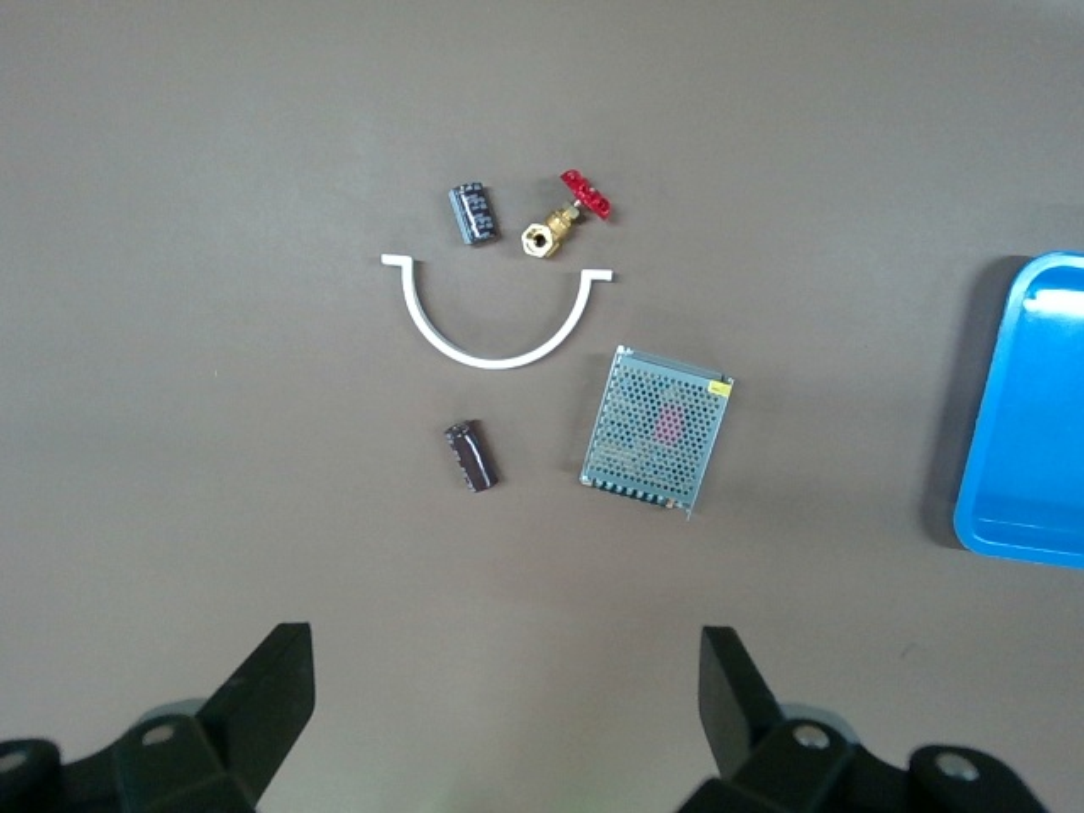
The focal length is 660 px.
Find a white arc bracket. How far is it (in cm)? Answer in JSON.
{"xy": [593, 275], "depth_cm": 55.7}
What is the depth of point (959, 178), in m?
0.55
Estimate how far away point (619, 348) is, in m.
0.58
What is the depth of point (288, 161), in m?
0.57
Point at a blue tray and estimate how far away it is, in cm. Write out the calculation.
Location: (1022, 490)
Edge pixels: (1019, 271), (1019, 558)
Size in the image = 558 - 271 = 287 px
True size ≈ 24.8 cm
Distance = focal length · true size / size in the image = 660 · 24.8 / 287 = 57.0 cm
